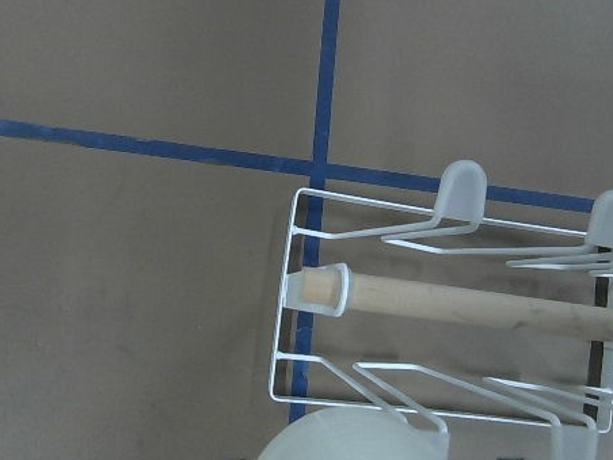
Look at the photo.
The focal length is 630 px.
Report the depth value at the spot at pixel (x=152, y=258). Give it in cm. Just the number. 38.6
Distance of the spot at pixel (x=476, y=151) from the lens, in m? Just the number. 0.424
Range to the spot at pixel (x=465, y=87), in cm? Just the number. 42.9
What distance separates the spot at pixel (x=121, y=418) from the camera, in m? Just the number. 0.372
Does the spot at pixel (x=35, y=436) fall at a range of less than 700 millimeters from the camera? yes
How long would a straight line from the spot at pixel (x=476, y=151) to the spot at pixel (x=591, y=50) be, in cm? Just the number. 11.6
